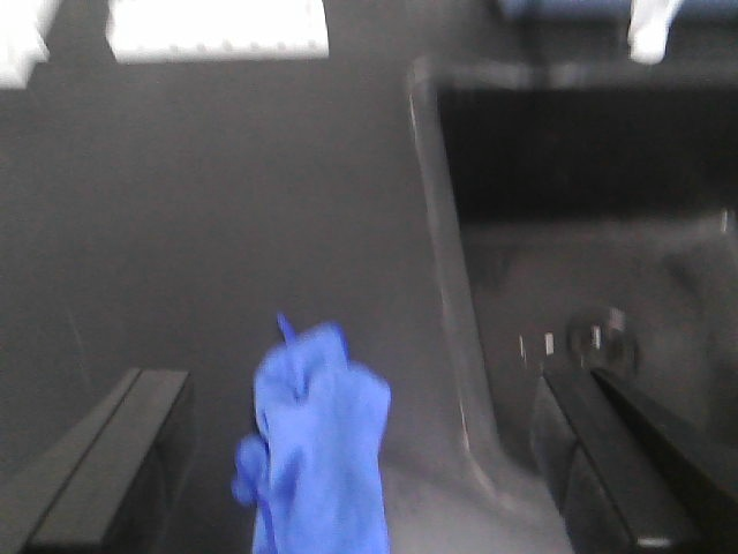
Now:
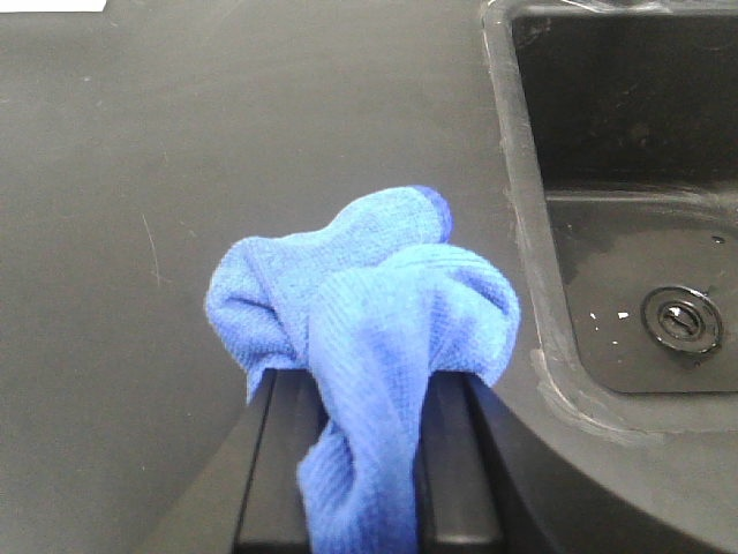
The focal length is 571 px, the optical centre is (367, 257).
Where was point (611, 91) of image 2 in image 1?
[531, 147]
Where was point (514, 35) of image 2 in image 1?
[438, 102]
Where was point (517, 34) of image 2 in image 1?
[440, 100]
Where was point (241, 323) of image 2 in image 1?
moved
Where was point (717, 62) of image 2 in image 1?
[626, 121]
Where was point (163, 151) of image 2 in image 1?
[92, 245]
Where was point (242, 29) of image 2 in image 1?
[170, 103]
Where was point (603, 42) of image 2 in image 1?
[521, 106]
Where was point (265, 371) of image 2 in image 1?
on the gripper
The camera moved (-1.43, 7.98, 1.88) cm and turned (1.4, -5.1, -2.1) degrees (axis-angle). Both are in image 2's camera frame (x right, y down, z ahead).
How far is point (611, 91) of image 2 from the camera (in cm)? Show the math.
Match in image 1: (531, 147)
Lens distortion: small
With the camera's turn undone = (531, 147) rotated by (-1.4, 5.1, 2.1) degrees = (591, 165)
Disparity in y = 165 − 91 = 74 px
Pixels from centre = 165 − 257 = -92 px
Depth = (focal length × move down − pixels from centre × move ahead) / disparity = (571 × 7.98 − (-92) × 1.88) / 74 = (4556.58 − (-172.96)) / 74 = 4729.54 / 74 = 63.9 cm
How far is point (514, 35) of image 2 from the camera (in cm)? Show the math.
Match in image 1: (438, 102)
Lens distortion: small
With the camera's turn undone = (438, 102) rotated by (-1.4, 5.1, 2.1) degrees = (495, 118)
Disparity in y = 118 − 35 = 83 px
Pixels from centre = 118 − 257 = -139 px
Depth = (focal length × move down − pixels from centre × move ahead) / disparity = (571 × 7.98 − (-139) × 1.88) / 83 = (4556.58 − (-261.32)) / 83 = 4817.9 / 83 = 58.0 cm
